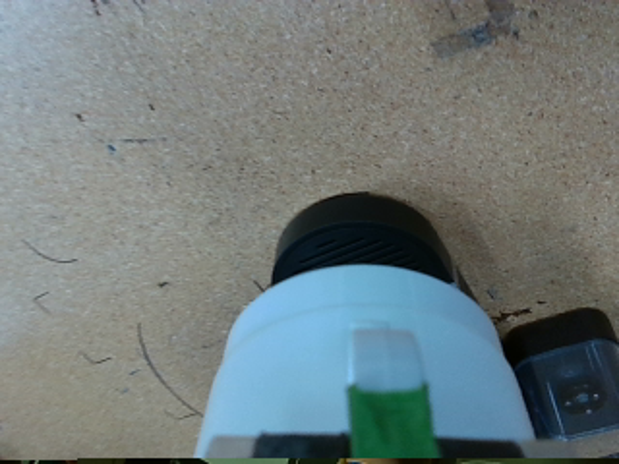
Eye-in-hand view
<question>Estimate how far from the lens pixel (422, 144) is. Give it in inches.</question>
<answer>14.2</answer>
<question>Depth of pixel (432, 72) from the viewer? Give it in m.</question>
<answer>0.330</answer>
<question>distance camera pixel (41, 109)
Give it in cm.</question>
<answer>36.1</answer>
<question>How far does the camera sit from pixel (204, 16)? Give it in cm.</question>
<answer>31.8</answer>
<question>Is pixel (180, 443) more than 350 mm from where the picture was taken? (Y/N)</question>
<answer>Y</answer>
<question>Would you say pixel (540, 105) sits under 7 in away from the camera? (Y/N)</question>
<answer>N</answer>
